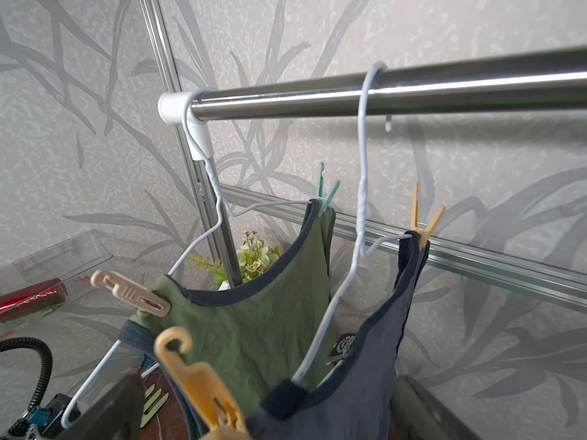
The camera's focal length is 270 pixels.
When shrinking the frame from the left edge only, which survives the crop longest, the teal clothespin near (325, 199) or the tan clothespin near (113, 281)?
A) the tan clothespin
B) the teal clothespin
B
Suppose the tan clothespin near (113, 281) got nudged directly toward the teal clothespin near (325, 199). Would it move to the right or left in the image?
A) left
B) right
B
If a robot cleared objects in order of distance from the camera, farthest first, would the teal clothespin near (325, 199) be cleared before the tan clothespin near (113, 281)?
A) no
B) yes
B
